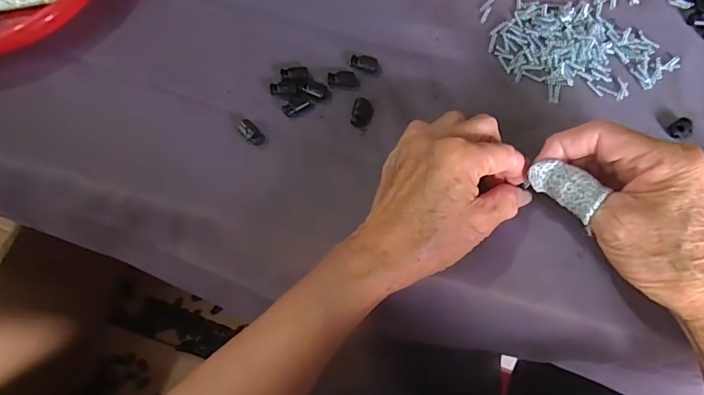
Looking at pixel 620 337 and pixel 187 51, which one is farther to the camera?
pixel 187 51

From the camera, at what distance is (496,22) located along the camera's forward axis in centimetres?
36.0

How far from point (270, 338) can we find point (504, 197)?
16.5 centimetres

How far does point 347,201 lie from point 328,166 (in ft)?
0.106

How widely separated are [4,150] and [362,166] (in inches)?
10.45

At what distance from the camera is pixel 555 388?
442 millimetres

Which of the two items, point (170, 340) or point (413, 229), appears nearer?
point (413, 229)

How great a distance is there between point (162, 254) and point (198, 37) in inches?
6.77

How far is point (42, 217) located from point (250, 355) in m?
0.242

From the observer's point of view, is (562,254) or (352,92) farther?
(352,92)

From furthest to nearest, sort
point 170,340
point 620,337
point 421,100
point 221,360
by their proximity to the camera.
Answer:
point 170,340, point 421,100, point 620,337, point 221,360

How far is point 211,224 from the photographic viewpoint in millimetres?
317

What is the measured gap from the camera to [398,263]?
0.250 metres

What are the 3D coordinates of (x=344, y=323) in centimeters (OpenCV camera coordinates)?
(-0.4, 7.0, 25.0)

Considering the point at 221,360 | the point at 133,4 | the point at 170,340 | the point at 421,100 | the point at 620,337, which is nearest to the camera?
the point at 221,360

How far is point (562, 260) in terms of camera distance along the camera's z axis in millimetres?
298

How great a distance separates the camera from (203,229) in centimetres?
31.8

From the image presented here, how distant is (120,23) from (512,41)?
1.047 ft

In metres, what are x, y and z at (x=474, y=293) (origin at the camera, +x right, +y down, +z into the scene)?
(0.082, 0.065, 0.302)

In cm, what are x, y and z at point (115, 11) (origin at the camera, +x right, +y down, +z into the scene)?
(-19.6, -15.4, 37.3)

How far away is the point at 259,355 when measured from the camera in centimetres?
24.4

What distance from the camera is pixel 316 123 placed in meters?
0.335

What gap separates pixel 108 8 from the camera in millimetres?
371
